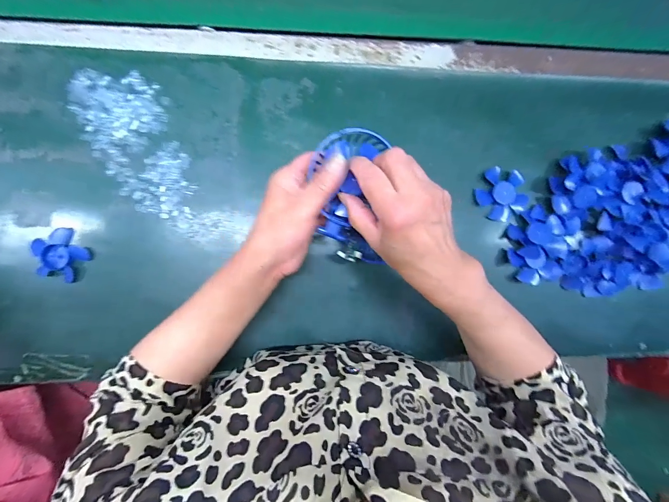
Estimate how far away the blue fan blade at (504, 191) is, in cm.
43.6
